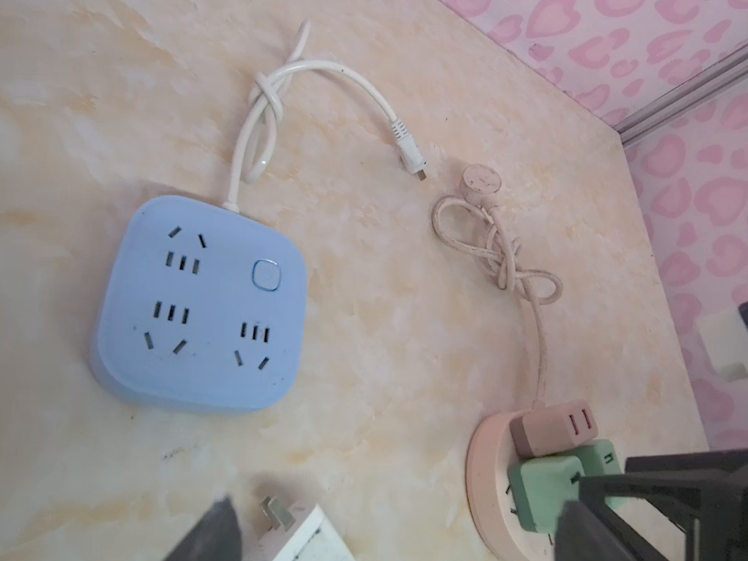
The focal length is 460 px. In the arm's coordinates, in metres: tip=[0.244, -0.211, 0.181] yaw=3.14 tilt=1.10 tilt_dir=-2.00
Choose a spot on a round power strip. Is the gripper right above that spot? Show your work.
Round power strip: pixel (487, 482)
Spot straight below the gripper: (161, 524)
Error right in the picture ≈ 0.201 m
Error up in the picture ≈ 0.022 m
Picture right, in the arm's axes = (cos(yaw), sin(yaw)) = (cos(3.14), sin(3.14)) = (-1.000, 0.002)
Picture up, in the arm's axes = (-sin(yaw), cos(yaw)) = (-0.002, -1.000)
Move = error right * picture right + error up * picture up = 0.201 * (-1.000, 0.002) + 0.022 * (-0.002, -1.000) = (-0.201, -0.022) m
New position = tip + move = (0.244, -0.211) + (-0.201, -0.022) = (0.043, -0.233) m
Distance to move = sqrt((-0.201)^2 + (-0.022)^2) = 0.202 m
Lined up (within 0.02 m)? 0.202 >= 0.02, so no
